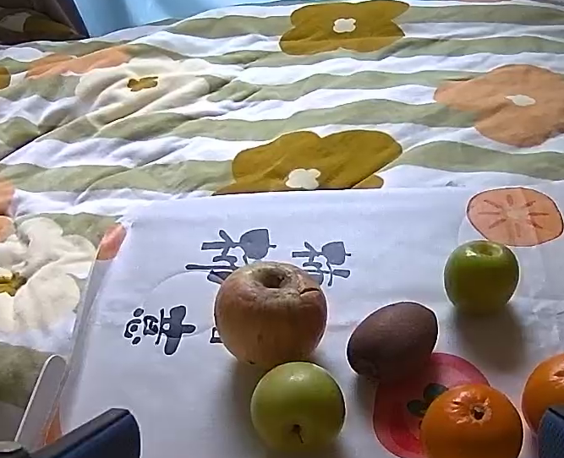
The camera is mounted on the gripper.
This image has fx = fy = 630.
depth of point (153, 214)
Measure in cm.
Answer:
58.1 cm
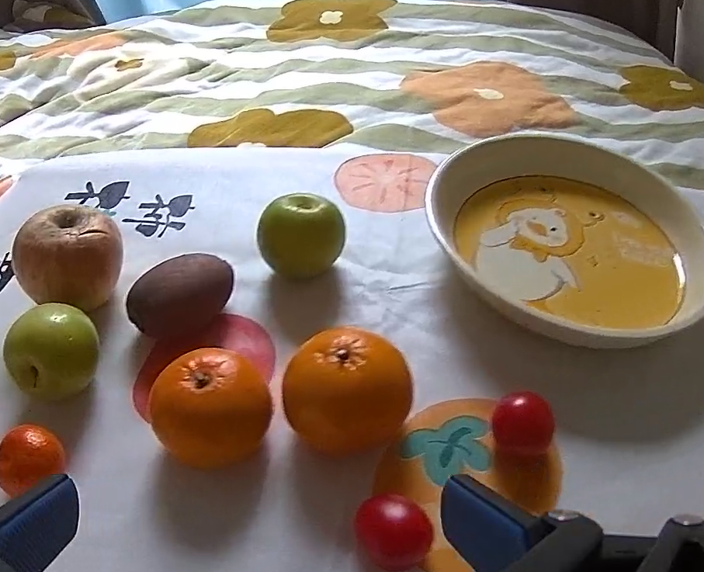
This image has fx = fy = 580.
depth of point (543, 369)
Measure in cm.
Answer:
30.8 cm
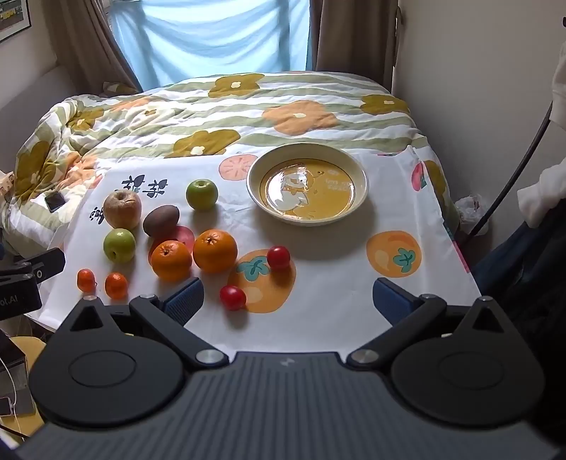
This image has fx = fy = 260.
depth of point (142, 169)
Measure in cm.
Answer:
52.2 cm
